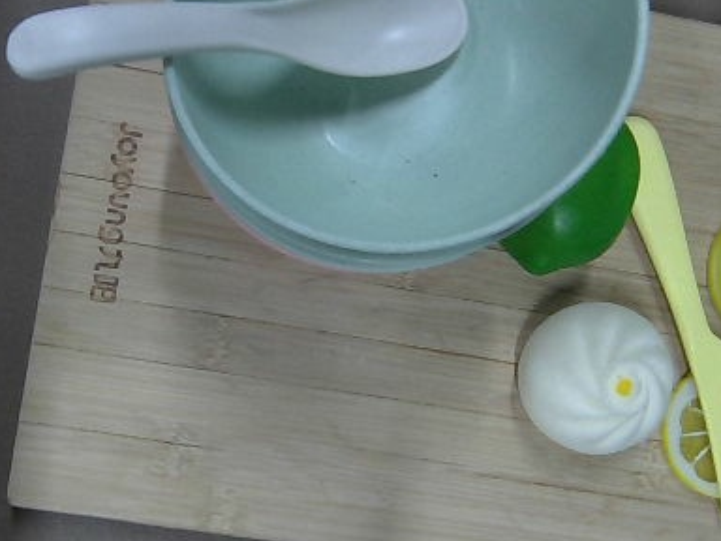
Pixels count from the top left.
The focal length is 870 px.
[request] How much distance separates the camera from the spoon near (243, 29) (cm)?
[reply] 25
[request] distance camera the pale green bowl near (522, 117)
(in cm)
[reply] 28
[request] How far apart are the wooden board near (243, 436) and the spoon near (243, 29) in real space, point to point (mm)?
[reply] 164
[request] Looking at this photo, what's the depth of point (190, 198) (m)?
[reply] 0.34
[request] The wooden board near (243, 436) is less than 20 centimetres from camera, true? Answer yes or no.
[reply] No.
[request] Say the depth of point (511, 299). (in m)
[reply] 0.37
